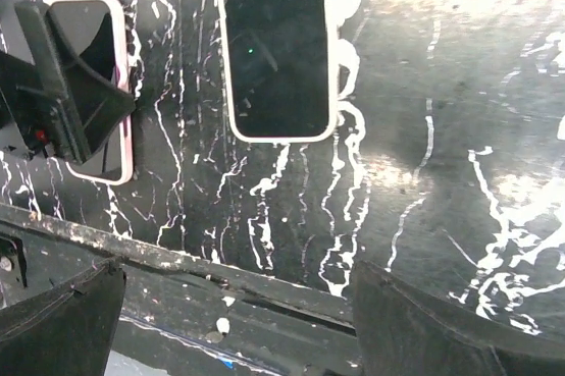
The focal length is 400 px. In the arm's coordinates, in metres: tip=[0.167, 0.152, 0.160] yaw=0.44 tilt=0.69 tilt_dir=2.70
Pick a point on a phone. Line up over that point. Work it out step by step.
Phone: pixel (277, 37)
Where the gripper would land: (339, 178)
Error right in the picture ~ -0.043 m
Error up in the picture ~ 0.090 m
Picture right, in the arm's axes = (cos(yaw), sin(yaw)) = (cos(0.44), sin(0.44)) = (0.905, 0.426)
Picture up, in the arm's axes = (-sin(yaw), cos(yaw)) = (-0.426, 0.905)
Move = error right * picture right + error up * picture up = -0.043 * (0.905, 0.426) + 0.090 * (-0.426, 0.905) = (-0.077, 0.063) m
Goal = tip + move = (0.167, 0.152) + (-0.077, 0.063) = (0.090, 0.215) m
Length of the move = sqrt((-0.077)**2 + 0.063**2) = 0.099 m
Lined up before moving (within 0.02 m)? 0.099 >= 0.02, so no
